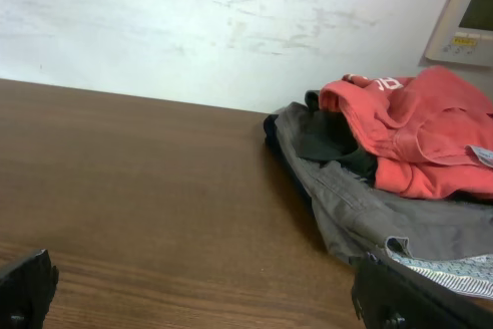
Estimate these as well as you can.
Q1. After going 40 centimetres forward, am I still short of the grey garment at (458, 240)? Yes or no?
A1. no

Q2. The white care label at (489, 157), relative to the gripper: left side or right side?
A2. right

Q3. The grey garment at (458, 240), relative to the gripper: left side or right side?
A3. right

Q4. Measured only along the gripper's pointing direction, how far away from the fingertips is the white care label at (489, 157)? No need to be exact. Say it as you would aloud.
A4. twenty-one centimetres

